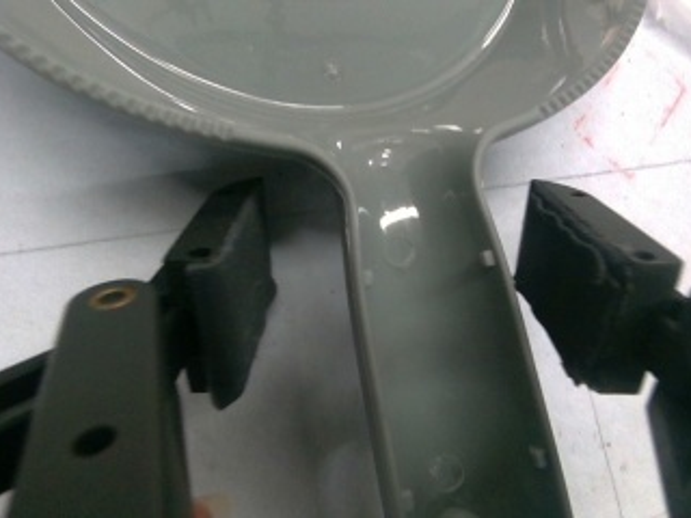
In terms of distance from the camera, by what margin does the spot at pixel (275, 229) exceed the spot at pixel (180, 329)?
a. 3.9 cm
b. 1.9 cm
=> a.
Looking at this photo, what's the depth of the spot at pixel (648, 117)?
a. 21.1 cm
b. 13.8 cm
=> b.
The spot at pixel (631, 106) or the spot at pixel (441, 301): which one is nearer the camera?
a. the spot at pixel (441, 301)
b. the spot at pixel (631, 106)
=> a.
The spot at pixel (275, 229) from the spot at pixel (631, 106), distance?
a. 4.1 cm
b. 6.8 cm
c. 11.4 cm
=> c.
